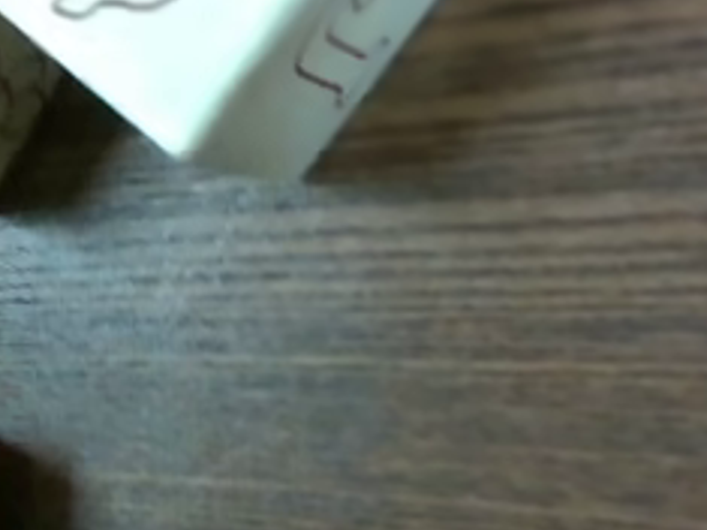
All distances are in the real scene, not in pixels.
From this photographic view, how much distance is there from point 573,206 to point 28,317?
6.7cm

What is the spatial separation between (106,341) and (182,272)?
14 millimetres

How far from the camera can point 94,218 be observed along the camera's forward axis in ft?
0.392

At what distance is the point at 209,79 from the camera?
8.2 cm

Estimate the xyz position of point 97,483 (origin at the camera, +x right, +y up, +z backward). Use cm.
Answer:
(-3.2, -2.8, -12.0)

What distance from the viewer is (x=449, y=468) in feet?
0.354

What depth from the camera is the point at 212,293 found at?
0.115m

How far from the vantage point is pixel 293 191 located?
11.2cm

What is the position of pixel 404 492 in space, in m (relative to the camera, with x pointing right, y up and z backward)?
(0.005, -0.025, -0.109)

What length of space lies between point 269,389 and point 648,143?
0.152 ft

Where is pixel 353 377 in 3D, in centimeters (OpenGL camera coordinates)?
(0.0, -1.3, -11.1)

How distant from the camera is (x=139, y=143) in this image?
11.7cm

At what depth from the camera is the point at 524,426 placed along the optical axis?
0.106m

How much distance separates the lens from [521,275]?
10.5 centimetres

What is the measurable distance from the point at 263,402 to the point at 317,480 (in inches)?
0.42

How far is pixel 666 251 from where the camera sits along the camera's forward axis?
4.01 inches

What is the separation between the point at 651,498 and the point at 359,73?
50mm

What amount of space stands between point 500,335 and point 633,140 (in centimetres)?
2.3
